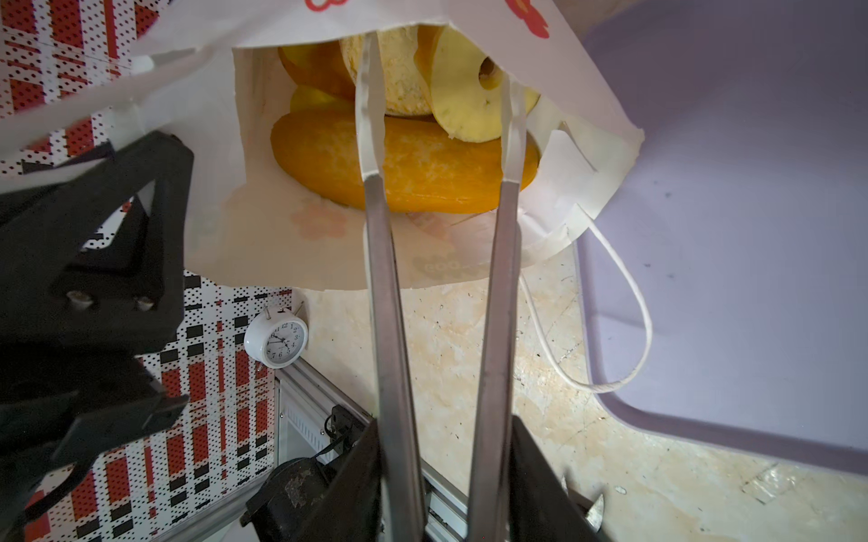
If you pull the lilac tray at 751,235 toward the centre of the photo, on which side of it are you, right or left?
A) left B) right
A) left
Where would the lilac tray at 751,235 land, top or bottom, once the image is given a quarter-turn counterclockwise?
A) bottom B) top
B) top
